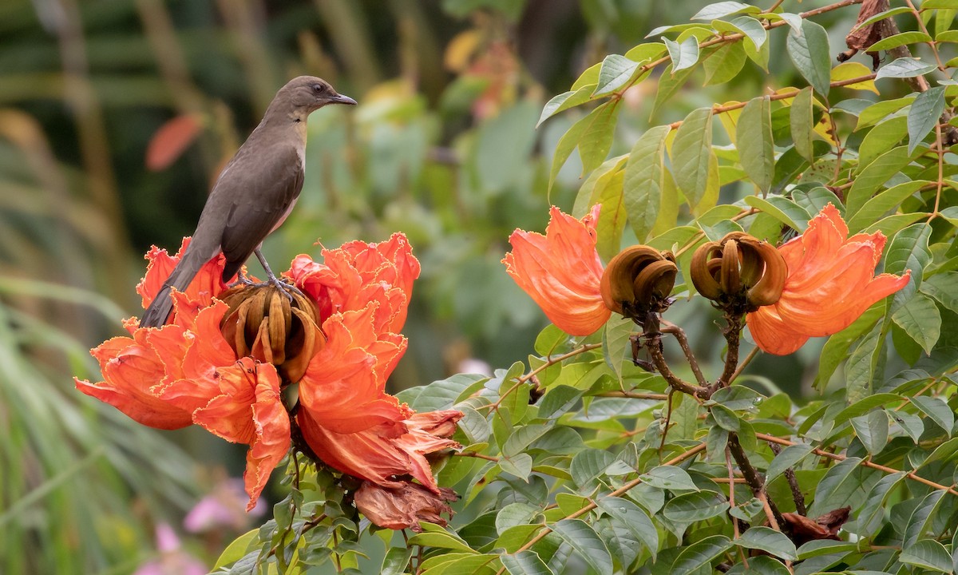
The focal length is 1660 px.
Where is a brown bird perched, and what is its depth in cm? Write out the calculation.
Position in the image: (251, 191)
Opposite edges: (159, 325), (324, 80)
Span in pixels = sqrt((324 - 159)**2 + (325 - 80)**2) = 295 px
Real span ~ 20.5 cm
Depth = focal length * real span / span in pixels = 1660 * 20.5 / 295 = 115.4 cm
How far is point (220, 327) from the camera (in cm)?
76.8
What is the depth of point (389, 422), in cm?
75.6
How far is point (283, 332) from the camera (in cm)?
74.8
